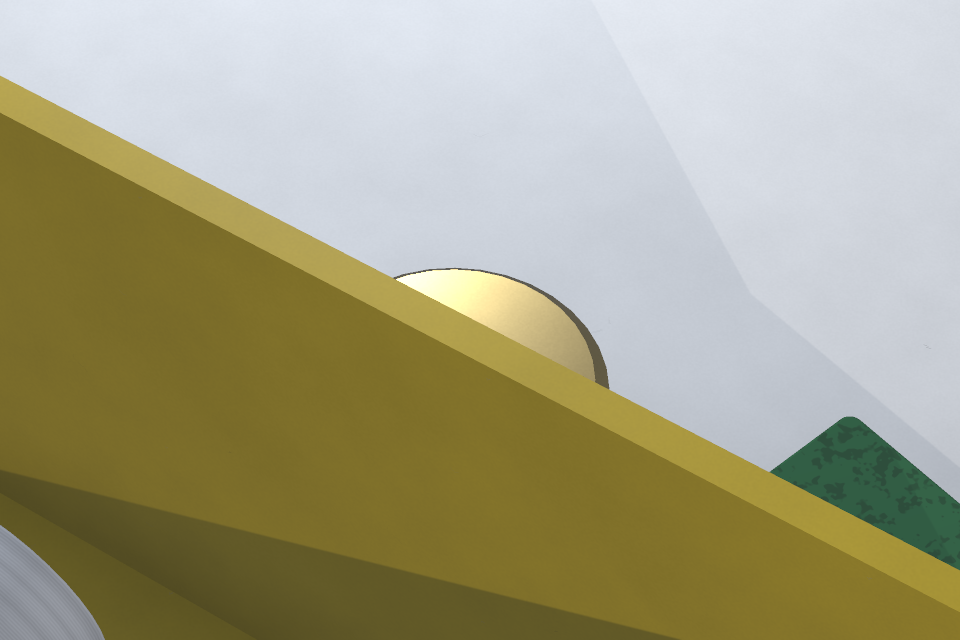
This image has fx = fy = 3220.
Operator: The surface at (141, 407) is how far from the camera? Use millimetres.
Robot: 809
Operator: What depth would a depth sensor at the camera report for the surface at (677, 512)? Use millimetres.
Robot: 702
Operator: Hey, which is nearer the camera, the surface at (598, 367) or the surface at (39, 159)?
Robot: surface at (39, 159)
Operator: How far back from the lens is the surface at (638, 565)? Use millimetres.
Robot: 725
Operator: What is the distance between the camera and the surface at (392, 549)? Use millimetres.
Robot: 784
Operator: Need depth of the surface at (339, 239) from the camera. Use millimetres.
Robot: 952
